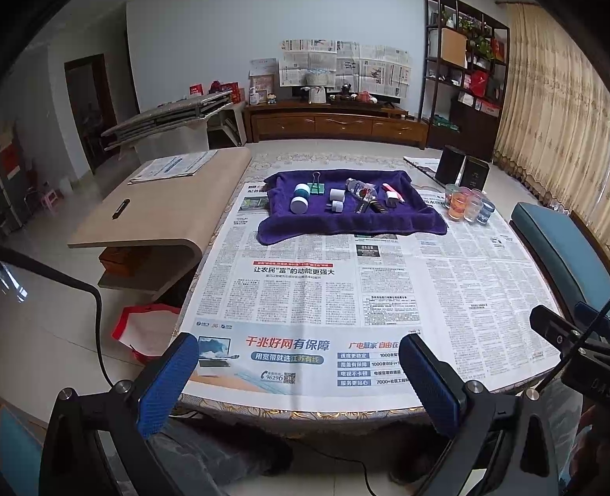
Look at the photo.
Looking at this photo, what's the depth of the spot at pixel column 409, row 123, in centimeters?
Approximately 198.4 cm
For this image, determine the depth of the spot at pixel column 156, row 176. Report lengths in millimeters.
Approximately 597 mm
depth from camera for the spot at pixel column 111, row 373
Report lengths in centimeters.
Approximately 57.0 cm
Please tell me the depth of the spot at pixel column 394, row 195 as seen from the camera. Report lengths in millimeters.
Approximately 511 mm
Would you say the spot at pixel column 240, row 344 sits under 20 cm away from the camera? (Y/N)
N
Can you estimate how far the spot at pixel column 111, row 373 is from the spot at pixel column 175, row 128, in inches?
Approximately 54.3 in
